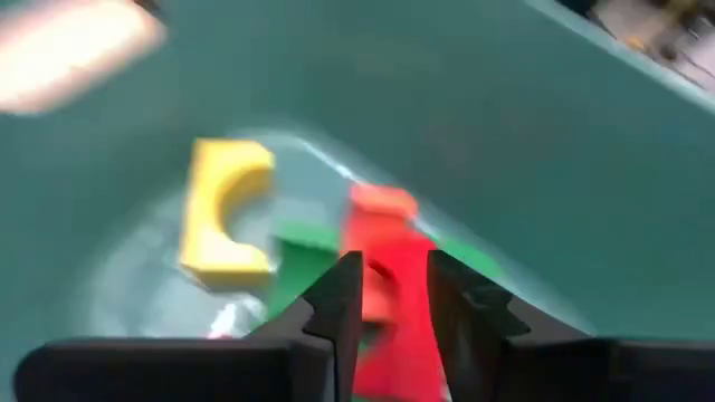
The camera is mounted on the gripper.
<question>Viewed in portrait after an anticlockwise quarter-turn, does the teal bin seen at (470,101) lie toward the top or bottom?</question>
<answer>top</answer>
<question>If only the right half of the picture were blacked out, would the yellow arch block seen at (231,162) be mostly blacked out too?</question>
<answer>no</answer>
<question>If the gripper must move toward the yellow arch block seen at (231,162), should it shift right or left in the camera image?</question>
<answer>left</answer>
